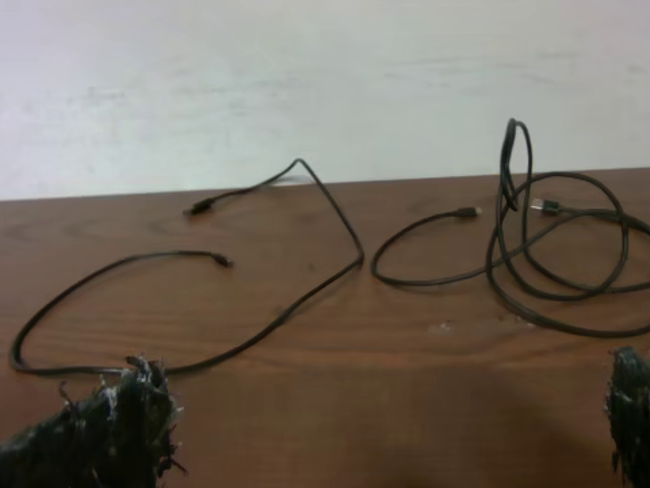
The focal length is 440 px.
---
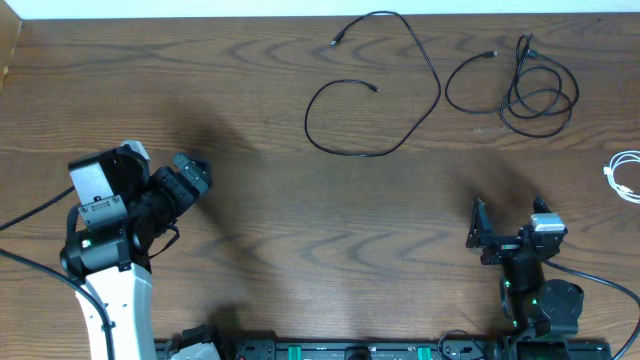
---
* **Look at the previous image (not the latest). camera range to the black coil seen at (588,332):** 33 centimeters
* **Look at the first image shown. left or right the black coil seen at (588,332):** right
